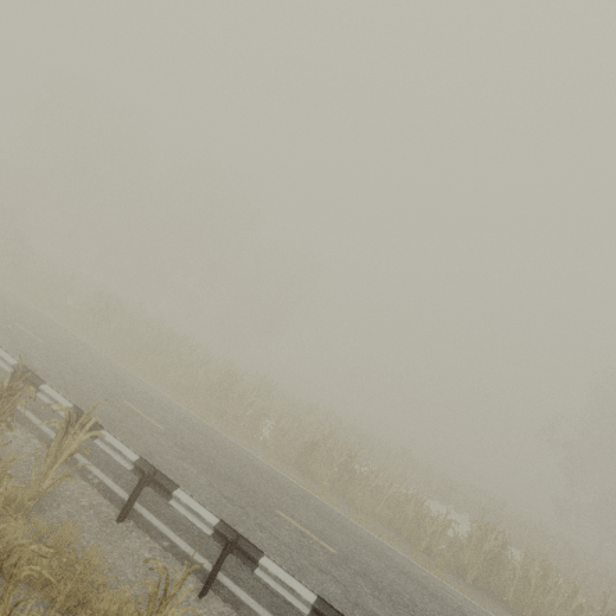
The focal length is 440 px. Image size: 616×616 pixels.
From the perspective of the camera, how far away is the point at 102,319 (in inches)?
998

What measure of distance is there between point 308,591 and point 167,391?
13.9 m

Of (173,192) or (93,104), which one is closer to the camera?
(93,104)

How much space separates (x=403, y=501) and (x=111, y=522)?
11931 millimetres

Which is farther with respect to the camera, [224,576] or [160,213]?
[160,213]

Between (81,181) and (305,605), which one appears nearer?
(305,605)

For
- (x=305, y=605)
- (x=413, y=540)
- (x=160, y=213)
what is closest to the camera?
(x=305, y=605)

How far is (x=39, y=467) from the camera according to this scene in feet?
28.4

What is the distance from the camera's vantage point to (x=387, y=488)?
17.6m

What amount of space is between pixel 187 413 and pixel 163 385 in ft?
13.3

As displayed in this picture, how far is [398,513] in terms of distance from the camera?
1675cm

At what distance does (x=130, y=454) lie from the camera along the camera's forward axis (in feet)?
28.5

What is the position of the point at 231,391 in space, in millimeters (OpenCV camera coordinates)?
(-3263, 3655, 20492)

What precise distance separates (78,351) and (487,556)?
52.5 feet

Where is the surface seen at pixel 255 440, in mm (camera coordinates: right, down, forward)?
(-2027, 5327, 18733)

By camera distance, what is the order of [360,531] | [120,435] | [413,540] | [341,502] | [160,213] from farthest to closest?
[160,213] → [341,502] → [413,540] → [360,531] → [120,435]

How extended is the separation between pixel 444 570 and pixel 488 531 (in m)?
2.36

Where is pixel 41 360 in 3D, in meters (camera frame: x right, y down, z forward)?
(-7.59, 1.48, 13.93)

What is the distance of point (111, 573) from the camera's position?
6773 mm
